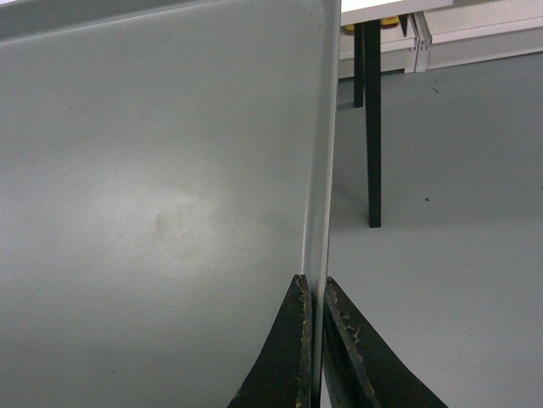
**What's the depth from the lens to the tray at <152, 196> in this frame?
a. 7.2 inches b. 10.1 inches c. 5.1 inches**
c

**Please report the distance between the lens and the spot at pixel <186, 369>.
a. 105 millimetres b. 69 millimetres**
a

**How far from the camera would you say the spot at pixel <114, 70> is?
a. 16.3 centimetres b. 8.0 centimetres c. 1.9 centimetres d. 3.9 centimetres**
a

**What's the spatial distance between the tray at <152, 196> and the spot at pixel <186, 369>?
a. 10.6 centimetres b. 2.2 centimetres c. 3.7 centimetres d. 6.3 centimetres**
d

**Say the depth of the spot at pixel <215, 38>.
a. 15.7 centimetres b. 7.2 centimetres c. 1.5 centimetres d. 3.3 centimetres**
a

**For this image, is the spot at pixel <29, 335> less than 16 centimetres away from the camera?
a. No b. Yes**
b

